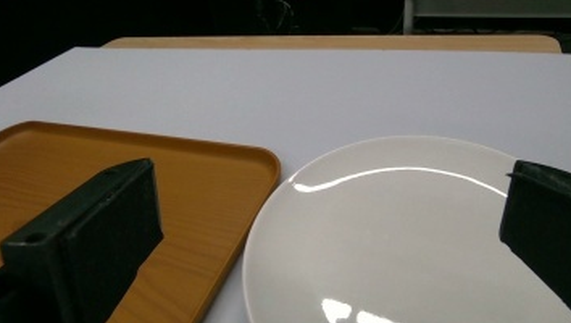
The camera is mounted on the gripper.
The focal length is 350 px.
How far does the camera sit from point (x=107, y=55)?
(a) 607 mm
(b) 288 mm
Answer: a
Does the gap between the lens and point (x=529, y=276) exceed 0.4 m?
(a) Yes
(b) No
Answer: b
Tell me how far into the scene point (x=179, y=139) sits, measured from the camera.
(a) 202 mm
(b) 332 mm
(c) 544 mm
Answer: b
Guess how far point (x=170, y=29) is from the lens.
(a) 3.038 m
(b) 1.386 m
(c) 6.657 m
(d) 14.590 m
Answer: b
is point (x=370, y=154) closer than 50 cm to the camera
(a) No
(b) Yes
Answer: b
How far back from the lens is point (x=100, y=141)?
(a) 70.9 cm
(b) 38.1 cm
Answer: b
